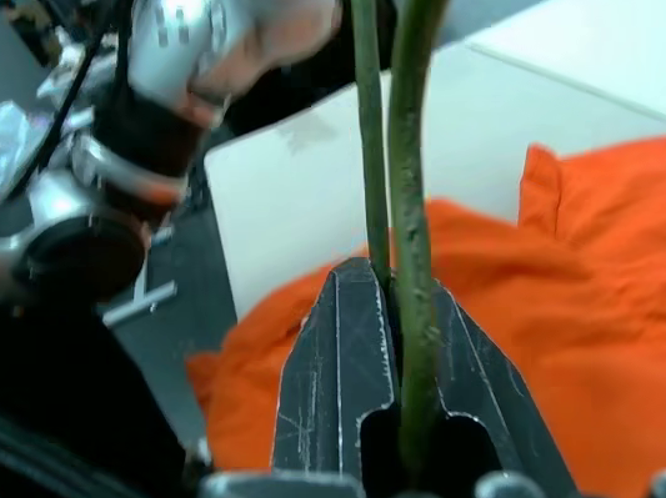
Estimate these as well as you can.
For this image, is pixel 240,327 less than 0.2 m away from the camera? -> Nope
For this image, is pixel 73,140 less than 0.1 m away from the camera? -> Nope
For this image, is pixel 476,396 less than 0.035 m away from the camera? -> Nope
